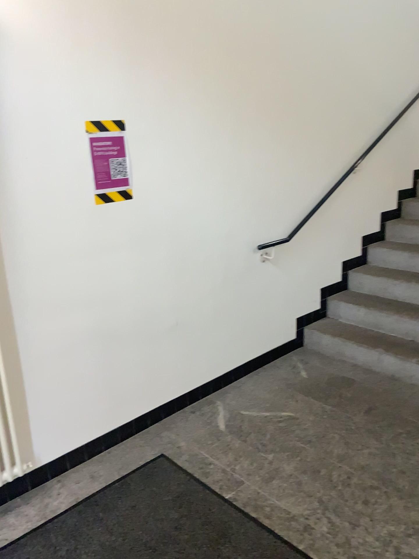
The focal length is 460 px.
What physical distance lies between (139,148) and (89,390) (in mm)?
1230

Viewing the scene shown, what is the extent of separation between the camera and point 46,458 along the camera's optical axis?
7.21 ft

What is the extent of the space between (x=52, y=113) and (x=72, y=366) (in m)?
1.16

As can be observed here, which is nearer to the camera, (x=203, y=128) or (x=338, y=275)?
(x=203, y=128)

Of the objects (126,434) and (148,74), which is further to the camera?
(126,434)

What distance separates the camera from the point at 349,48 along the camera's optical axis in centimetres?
336

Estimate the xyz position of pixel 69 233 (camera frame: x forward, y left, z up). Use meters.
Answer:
(2.11, 0.63, 0.18)

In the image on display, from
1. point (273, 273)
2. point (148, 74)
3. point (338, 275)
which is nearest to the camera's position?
point (148, 74)

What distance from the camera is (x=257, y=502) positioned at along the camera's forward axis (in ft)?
6.61

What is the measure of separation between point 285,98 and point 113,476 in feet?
7.93

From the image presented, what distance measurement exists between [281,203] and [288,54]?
3.04 ft

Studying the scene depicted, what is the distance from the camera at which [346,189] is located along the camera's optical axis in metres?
3.68

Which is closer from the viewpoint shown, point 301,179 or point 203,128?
point 203,128

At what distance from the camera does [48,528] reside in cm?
193

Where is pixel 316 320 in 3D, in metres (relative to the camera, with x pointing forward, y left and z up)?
(3.57, -0.83, -0.37)

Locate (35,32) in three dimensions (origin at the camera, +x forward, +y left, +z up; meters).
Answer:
(1.86, 0.70, 0.96)

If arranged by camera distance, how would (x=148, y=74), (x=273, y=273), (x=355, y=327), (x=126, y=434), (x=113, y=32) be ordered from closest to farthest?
(x=113, y=32) < (x=148, y=74) < (x=126, y=434) < (x=273, y=273) < (x=355, y=327)

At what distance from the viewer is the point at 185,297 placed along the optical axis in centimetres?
267

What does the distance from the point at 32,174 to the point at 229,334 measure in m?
1.57

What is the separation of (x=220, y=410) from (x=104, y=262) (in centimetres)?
114

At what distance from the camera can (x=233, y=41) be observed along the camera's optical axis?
2598 mm

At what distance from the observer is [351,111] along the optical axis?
3.51 m

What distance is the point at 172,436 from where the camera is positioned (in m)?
2.51
